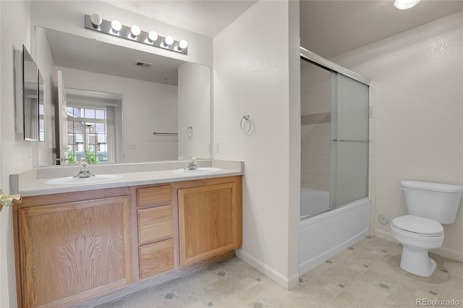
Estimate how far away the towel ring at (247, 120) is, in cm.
195.3
